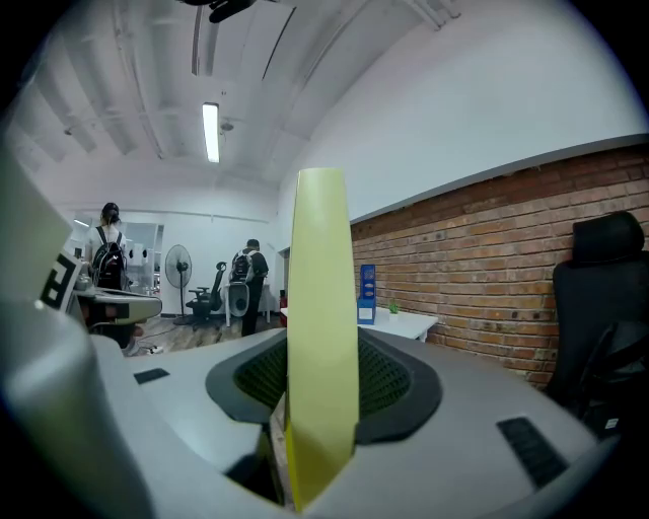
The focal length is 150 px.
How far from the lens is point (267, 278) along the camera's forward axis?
10.506 feet

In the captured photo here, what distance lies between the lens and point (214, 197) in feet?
9.00

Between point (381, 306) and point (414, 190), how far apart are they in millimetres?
829

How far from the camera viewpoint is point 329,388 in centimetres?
6.7

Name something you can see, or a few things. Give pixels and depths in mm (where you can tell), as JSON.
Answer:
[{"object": "folder", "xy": [321, 324], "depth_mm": 84}, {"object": "blue file holder", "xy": [366, 295]}]

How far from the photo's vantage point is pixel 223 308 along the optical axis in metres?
2.55

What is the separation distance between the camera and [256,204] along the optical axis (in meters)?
3.24

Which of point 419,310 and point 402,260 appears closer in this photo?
point 419,310

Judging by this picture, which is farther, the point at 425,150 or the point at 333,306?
the point at 425,150

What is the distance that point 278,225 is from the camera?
332.1 centimetres

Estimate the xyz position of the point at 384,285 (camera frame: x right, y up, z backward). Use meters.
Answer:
(0.437, -0.219, -1.081)

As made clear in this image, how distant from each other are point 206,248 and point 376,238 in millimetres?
3162

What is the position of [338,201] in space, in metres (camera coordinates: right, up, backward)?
(0.009, 0.041, -0.110)

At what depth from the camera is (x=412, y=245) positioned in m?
0.91

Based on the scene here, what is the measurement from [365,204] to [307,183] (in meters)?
1.08

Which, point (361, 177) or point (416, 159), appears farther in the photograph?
point (361, 177)

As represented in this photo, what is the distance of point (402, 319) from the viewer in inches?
29.10

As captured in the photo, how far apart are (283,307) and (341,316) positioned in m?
2.77
